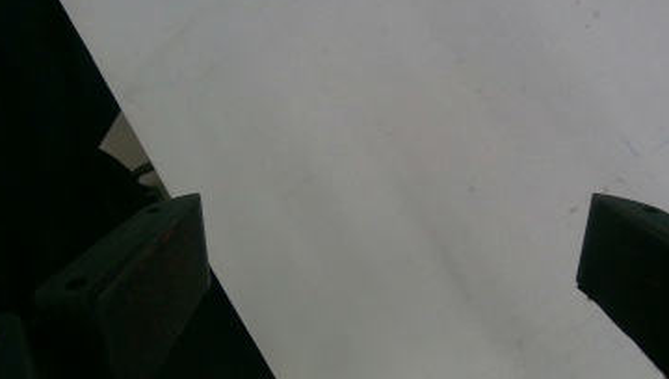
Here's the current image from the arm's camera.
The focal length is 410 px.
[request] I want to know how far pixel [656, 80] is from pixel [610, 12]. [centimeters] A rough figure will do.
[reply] Best guess: 5 cm.
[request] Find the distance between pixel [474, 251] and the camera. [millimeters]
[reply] Roughly 230 mm from the viewpoint.
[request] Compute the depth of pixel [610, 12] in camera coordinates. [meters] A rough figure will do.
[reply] Close to 0.22 m.
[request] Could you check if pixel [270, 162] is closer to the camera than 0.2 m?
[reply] No
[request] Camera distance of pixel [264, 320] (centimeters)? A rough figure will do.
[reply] About 26 cm from the camera.
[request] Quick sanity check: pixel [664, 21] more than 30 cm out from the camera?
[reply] No
